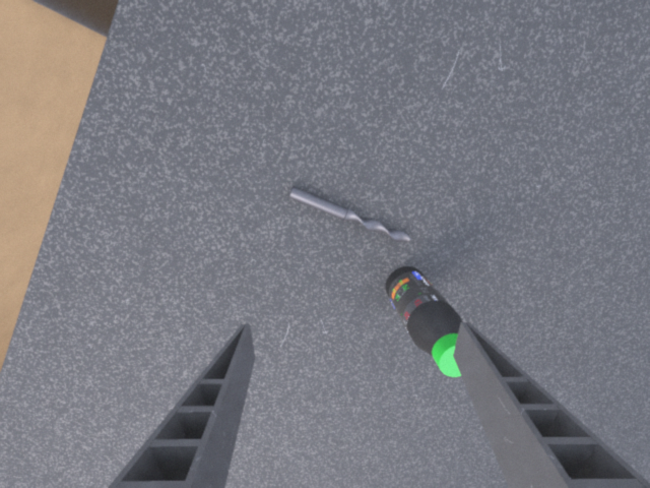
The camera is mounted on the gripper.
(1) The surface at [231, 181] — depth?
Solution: 0.293 meters or so.
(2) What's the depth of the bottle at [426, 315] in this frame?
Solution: 0.257 meters, roughly.
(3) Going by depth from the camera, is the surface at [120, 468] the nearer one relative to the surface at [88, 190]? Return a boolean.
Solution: False
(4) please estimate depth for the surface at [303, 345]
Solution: I'd say 0.364 meters.
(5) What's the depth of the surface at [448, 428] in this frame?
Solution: Roughly 0.433 meters.
